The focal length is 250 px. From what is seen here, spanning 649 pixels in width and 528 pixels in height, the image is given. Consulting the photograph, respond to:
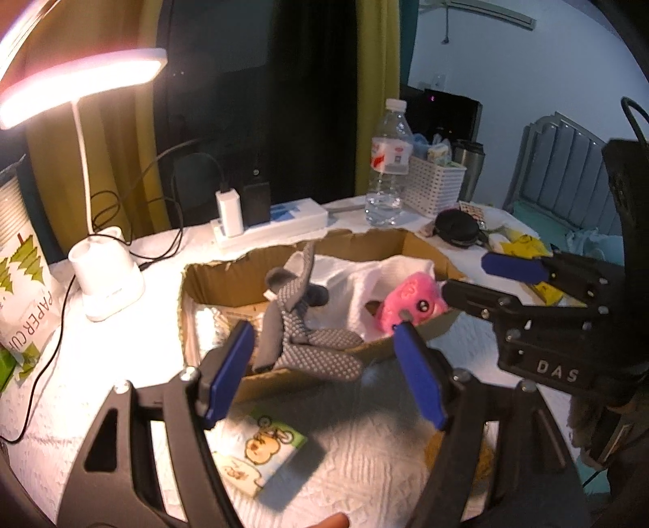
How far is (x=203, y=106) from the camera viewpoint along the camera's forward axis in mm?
552

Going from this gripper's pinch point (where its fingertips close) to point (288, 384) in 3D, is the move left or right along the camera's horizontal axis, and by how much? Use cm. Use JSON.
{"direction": "left", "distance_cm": 2.5}

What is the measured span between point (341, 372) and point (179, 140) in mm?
721

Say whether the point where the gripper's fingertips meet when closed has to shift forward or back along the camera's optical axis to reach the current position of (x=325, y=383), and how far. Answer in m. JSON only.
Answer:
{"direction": "forward", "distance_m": 0.071}

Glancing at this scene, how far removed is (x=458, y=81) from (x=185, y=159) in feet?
6.67

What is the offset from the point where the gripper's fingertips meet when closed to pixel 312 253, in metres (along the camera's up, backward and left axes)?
(0.042, -0.080, 0.008)

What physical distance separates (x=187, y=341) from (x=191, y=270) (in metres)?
0.08

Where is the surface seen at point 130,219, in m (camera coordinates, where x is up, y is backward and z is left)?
(0.094, -0.417, 0.416)

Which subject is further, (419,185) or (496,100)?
(496,100)

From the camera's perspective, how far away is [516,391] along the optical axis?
60 mm

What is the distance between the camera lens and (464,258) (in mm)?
368

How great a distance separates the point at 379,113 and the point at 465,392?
1.03 m

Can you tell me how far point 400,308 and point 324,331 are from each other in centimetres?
8.1

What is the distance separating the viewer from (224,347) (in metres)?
0.09

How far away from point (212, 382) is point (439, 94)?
2.03m

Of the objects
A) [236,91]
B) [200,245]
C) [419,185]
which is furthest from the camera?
[236,91]

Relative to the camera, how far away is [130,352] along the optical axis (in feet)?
0.64

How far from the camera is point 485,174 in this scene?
1.66 m

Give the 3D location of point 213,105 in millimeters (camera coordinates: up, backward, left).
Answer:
(461, -573, 321)

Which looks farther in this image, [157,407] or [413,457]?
[413,457]

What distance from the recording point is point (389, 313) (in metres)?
0.23

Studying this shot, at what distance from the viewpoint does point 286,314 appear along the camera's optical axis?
17.8cm

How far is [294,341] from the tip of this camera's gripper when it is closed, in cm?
4.1

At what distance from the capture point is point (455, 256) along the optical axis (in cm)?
37.3

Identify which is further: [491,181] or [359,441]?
[491,181]

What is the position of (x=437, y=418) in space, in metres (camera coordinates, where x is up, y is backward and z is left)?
(-0.050, -0.062, -0.037)

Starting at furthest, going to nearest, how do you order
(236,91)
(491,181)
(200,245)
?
(491,181) > (236,91) > (200,245)
